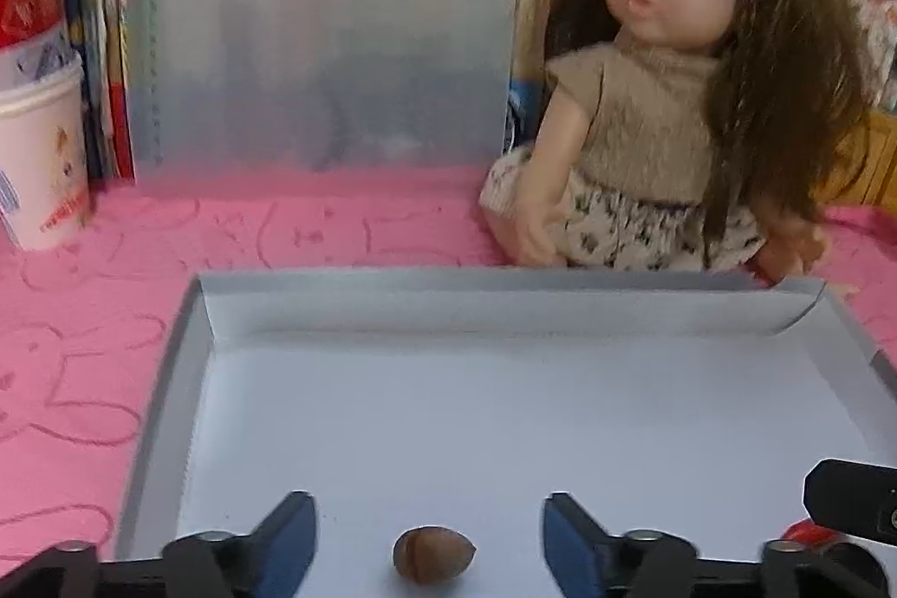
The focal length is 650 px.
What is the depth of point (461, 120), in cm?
37.8
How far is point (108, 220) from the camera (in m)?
0.343
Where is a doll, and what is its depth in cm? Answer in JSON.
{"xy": [704, 40], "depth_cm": 26.6}
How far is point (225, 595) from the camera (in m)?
0.079
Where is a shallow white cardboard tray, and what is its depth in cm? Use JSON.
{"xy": [415, 395], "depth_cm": 25.2}
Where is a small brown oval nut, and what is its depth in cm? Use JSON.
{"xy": [429, 555], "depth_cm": 18.3}
